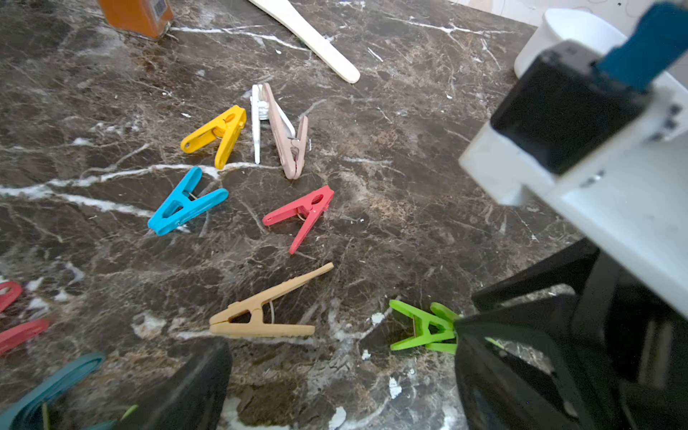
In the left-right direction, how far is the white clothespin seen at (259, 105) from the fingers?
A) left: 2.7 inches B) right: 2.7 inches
A

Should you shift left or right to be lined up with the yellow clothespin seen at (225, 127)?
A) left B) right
A

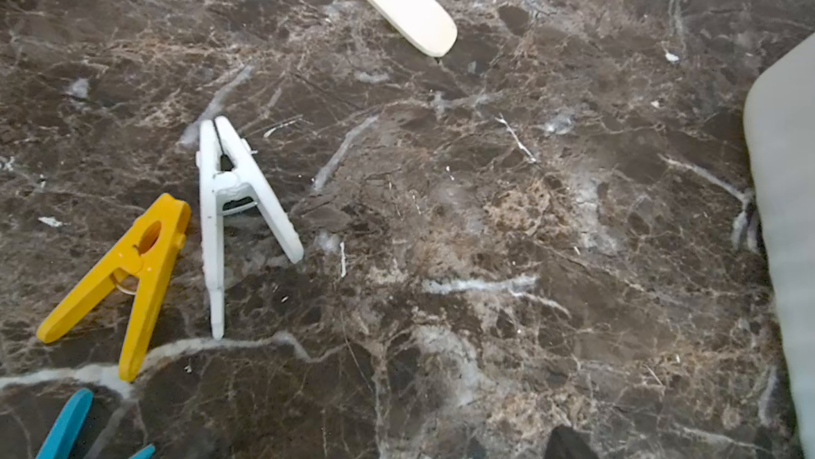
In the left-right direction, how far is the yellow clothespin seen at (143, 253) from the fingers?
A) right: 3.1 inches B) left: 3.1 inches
B

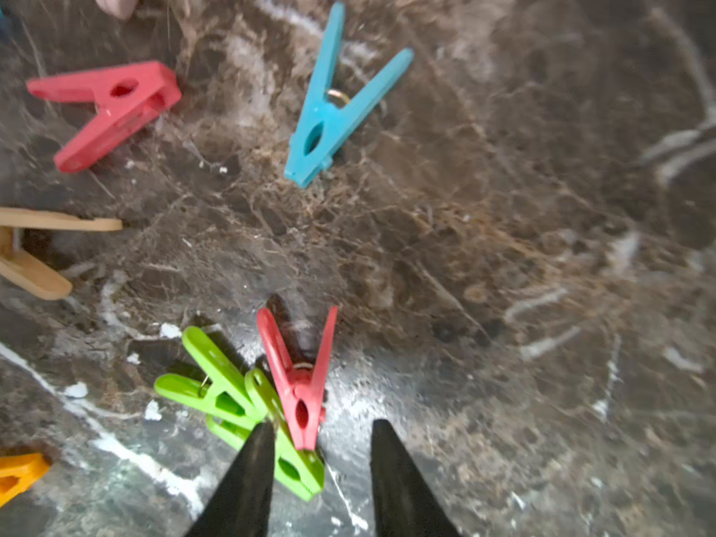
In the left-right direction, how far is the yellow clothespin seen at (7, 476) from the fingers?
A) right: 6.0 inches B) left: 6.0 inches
B

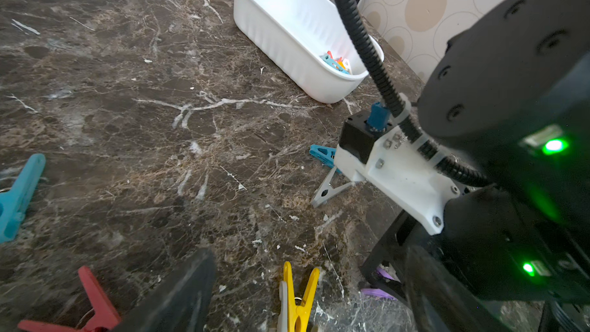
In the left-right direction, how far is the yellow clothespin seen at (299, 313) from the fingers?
left: 0.3 inches

